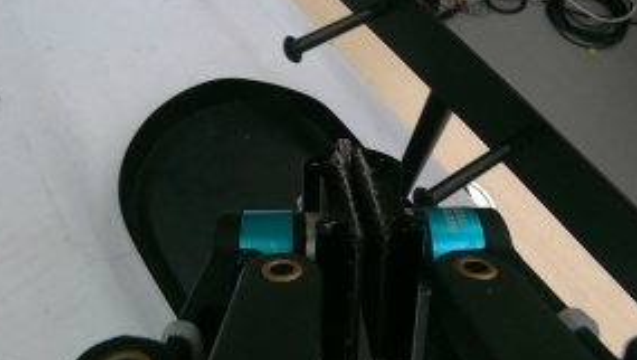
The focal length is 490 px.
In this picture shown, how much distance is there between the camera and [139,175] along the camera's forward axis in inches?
12.85

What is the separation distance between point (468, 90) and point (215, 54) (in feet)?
0.896

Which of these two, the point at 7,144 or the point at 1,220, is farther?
the point at 7,144

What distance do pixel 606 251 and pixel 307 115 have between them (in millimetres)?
237

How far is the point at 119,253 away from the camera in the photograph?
0.311m

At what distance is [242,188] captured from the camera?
336 millimetres

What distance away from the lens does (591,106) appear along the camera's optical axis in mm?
1290

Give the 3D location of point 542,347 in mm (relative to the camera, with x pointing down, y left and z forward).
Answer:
(19, -25, 55)

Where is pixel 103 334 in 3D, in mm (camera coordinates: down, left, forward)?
(93, 130, 289)

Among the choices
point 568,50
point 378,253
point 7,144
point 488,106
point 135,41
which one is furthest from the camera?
point 568,50

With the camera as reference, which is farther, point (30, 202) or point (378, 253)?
point (30, 202)

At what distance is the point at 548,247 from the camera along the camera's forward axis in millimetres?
349

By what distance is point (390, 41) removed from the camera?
6.97 inches

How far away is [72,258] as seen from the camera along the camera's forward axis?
30.7 centimetres

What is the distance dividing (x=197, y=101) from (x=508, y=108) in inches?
9.68

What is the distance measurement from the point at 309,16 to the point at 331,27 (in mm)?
274

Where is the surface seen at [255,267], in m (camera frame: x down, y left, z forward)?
(0.013, 0.009, 0.071)

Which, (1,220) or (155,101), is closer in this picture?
(1,220)

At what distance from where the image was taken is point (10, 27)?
38.6cm

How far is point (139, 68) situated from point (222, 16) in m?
0.084

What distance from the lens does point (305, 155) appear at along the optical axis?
1.150ft

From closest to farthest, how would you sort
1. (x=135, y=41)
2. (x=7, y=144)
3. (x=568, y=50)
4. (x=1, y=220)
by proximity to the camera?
(x=1, y=220) < (x=7, y=144) < (x=135, y=41) < (x=568, y=50)

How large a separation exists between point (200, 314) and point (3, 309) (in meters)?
0.286
